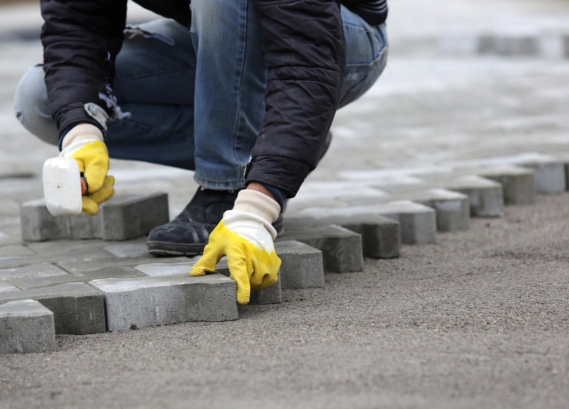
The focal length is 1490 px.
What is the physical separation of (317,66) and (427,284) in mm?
864

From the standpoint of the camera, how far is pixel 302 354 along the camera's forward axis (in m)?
3.13

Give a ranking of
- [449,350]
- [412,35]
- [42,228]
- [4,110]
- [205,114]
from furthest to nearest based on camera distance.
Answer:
1. [412,35]
2. [4,110]
3. [42,228]
4. [205,114]
5. [449,350]

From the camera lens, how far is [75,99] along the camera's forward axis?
4437 millimetres

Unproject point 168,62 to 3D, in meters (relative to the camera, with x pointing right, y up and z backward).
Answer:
(-0.40, 0.50, -5.18)

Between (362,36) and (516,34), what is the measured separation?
16459mm

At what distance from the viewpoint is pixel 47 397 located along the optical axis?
2.81 metres

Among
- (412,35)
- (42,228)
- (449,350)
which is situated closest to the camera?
(449,350)

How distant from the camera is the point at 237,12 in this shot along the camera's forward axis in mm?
4113

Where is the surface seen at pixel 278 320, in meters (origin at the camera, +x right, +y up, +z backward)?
(-0.01, -0.29, -3.68)

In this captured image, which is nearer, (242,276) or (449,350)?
(449,350)

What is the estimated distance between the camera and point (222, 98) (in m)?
4.26

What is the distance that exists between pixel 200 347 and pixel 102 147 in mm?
1194

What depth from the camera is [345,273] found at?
471 cm

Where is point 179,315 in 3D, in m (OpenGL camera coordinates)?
(-0.26, -0.28, -3.72)

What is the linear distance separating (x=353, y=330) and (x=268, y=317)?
381 mm

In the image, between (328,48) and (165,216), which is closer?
(328,48)

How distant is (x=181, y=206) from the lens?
20.3 feet

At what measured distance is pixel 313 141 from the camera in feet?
12.2

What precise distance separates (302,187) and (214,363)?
399 centimetres

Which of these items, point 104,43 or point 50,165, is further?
point 104,43

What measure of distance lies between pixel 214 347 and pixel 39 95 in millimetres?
1833

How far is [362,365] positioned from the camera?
296 cm
